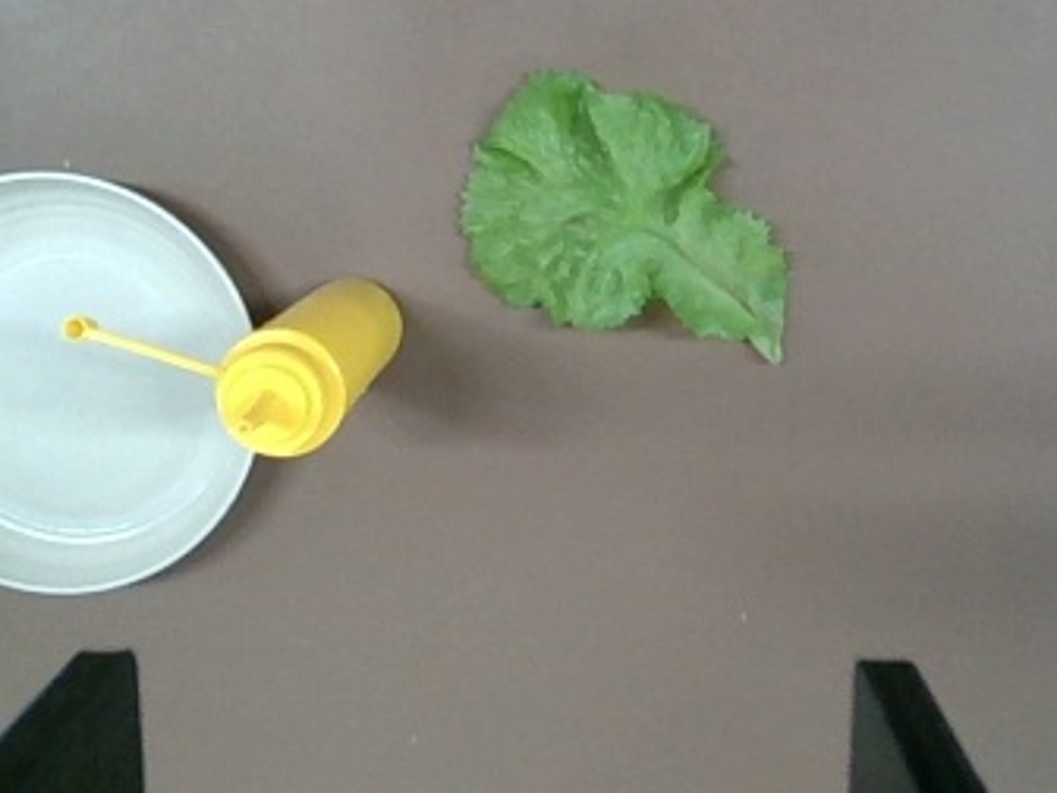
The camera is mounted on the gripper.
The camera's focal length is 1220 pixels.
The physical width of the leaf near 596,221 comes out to 14.1 centimeters.
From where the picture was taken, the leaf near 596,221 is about 55.7 centimeters away.
